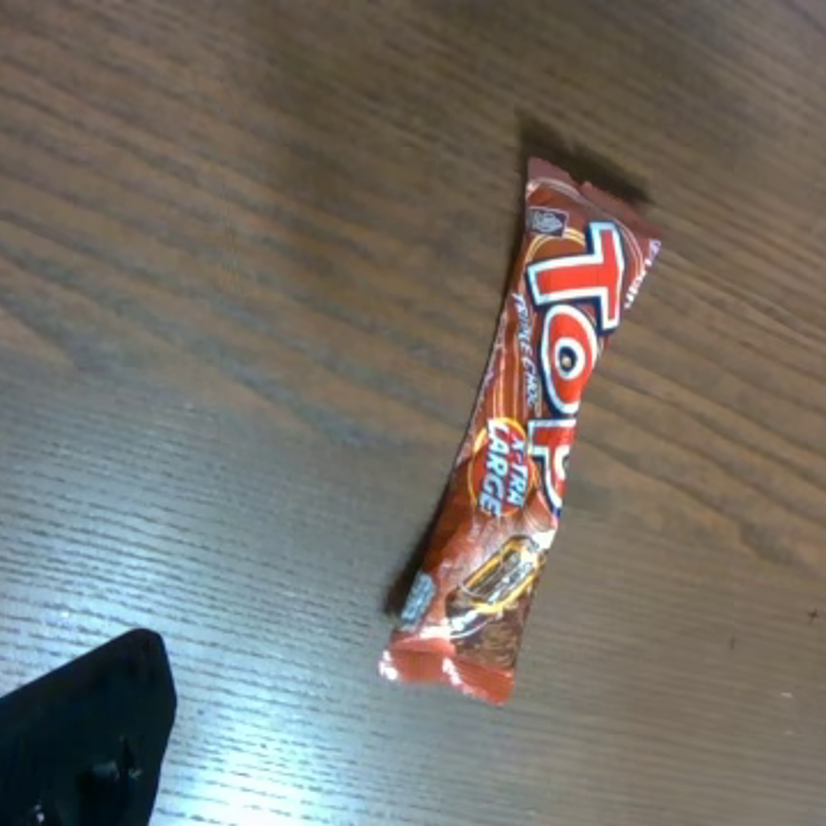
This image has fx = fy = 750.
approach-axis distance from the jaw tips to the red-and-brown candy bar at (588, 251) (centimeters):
15.1
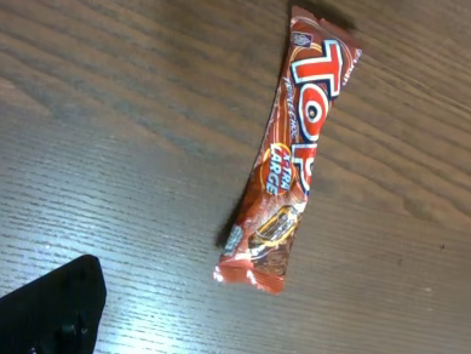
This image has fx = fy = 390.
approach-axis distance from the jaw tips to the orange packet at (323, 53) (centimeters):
15.2
